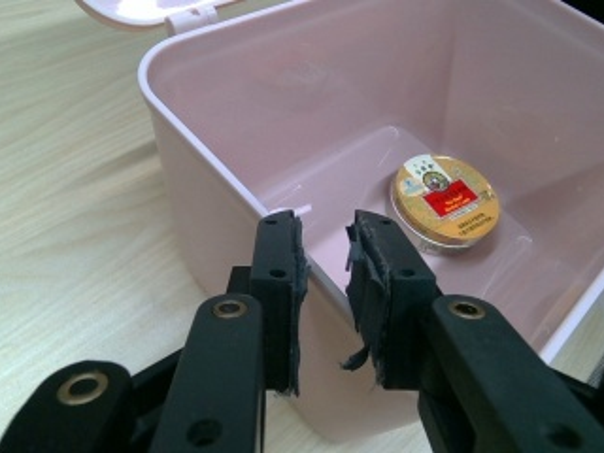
The distance from the spot at pixel (367, 287) to the round flat tin seen at (444, 201) is 19 cm.
Looking through the camera, the spot at pixel (129, 102) is about 30 cm away.
The range offset of the spot at pixel (508, 184) beyond the spot at pixel (401, 291) is 21 cm.
The round flat tin seen at (444, 201) appears at a camera distance of 26 cm.
The estimated depth of the spot at pixel (367, 287) from the camera is 9 cm.
Measured from the camera, the spot at pixel (369, 276) is 9 cm away.
The nearer to the camera, of the spot at pixel (450, 65) and the spot at pixel (263, 48), is the spot at pixel (263, 48).
